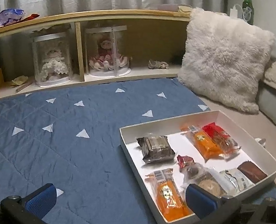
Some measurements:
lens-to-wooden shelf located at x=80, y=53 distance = 70.9 centimeters.
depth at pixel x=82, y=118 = 55.8 centimeters.
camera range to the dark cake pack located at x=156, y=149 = 42.4 centimeters.
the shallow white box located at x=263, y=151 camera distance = 40.9 centimeters.
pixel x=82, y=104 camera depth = 61.9 centimeters.
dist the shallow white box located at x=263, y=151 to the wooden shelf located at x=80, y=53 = 68.8 centimeters.
